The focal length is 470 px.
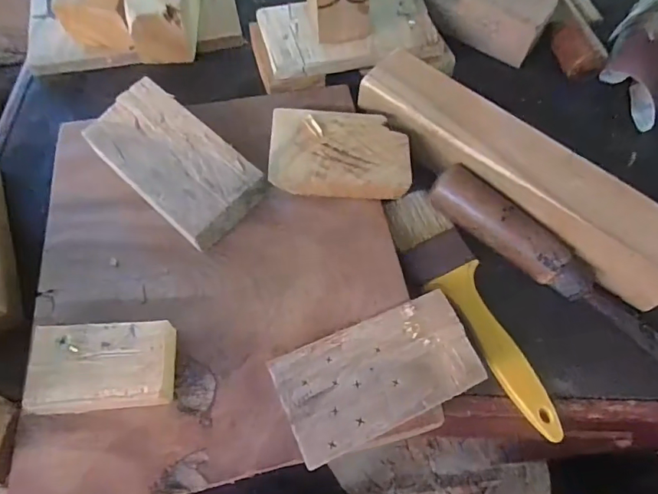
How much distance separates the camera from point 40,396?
0.244 metres

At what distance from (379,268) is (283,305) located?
0.065 meters

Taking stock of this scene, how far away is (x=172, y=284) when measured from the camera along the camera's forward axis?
295 mm

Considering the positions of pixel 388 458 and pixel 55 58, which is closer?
pixel 55 58

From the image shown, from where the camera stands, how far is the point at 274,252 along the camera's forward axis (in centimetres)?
30.5

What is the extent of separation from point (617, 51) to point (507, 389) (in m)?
0.312

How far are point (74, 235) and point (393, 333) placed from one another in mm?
215

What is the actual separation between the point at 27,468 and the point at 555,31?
0.488 meters

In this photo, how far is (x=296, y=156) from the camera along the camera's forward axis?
0.314 metres

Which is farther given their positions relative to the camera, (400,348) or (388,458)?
(388,458)

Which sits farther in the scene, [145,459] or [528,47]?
[528,47]

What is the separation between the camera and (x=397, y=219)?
327mm

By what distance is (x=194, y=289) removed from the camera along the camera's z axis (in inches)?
11.56

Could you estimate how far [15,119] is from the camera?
39.2 cm

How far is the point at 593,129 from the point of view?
40.0cm

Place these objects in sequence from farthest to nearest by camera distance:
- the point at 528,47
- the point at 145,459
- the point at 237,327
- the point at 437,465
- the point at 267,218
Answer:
the point at 437,465 → the point at 528,47 → the point at 267,218 → the point at 237,327 → the point at 145,459

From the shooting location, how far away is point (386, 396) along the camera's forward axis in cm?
26.1

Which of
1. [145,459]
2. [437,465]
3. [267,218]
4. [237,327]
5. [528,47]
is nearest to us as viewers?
[145,459]

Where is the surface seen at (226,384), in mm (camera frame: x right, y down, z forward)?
(-59, 79, 271)

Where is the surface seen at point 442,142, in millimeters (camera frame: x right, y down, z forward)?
(78, -72, 327)

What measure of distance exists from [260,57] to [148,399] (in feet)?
0.912

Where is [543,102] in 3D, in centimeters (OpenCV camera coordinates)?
(19.0, -12.8, 41.9)

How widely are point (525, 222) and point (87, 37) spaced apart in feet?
1.217
